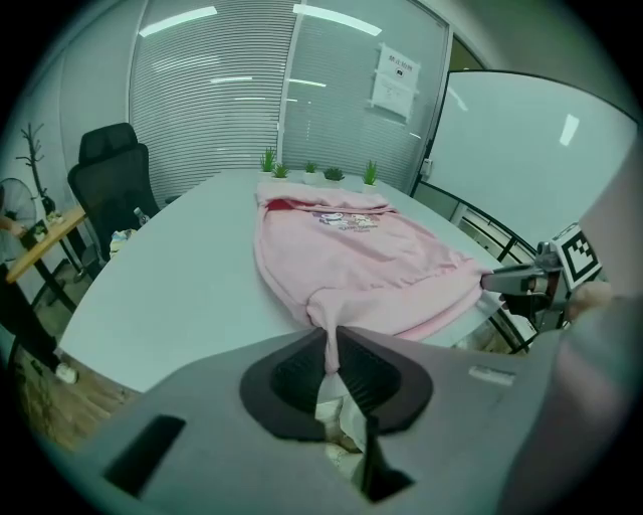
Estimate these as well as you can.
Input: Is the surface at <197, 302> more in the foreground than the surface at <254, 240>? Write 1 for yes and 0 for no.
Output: 1
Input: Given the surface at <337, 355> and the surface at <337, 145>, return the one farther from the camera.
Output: The surface at <337, 145>
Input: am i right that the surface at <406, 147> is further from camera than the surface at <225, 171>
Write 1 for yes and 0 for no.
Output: 1
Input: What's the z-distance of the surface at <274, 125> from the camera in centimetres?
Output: 70.6 centimetres
